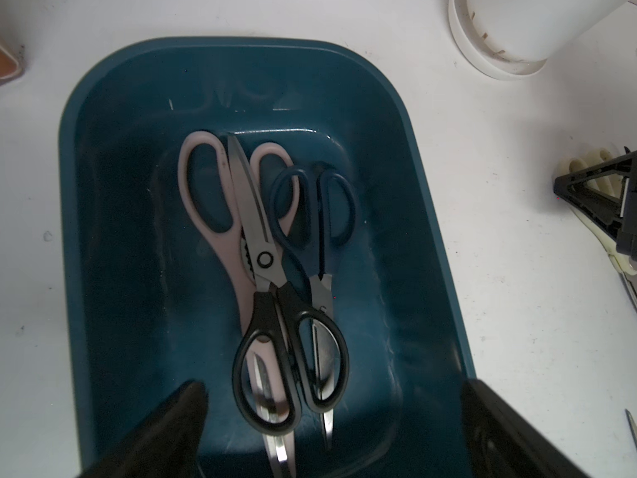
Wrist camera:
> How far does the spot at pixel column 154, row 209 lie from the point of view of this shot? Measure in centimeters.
About 17.6 centimeters from the camera.
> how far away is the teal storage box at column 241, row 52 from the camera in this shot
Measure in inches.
5.7 inches, roughly.
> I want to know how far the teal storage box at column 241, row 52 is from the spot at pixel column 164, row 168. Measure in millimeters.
My estimate is 83 millimeters.
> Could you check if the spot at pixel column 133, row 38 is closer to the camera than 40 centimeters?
yes
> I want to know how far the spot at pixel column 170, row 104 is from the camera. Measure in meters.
I'd say 0.161 meters.
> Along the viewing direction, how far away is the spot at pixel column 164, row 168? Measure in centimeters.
Roughly 18.1 centimeters.
